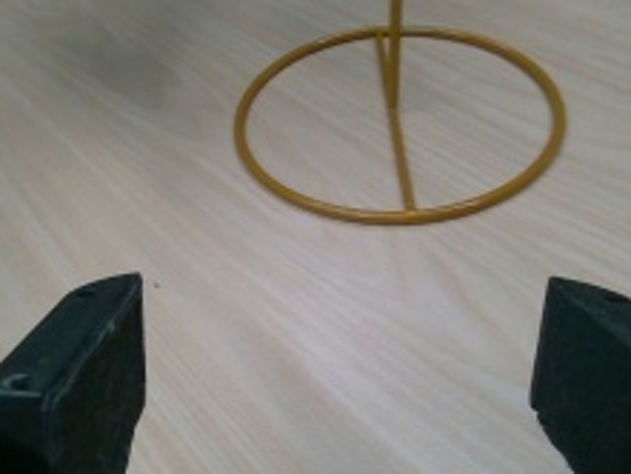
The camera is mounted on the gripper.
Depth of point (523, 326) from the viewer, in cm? ~22.4 centimeters
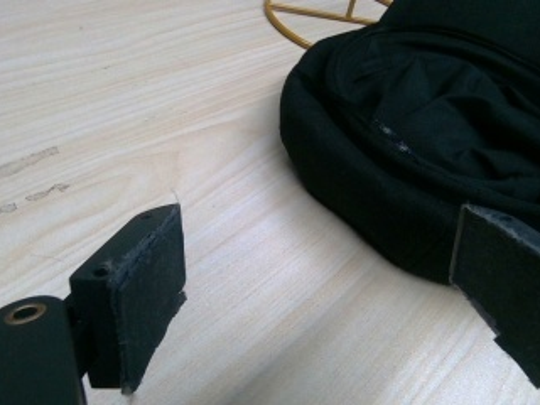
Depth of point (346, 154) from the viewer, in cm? ~17.8 centimeters
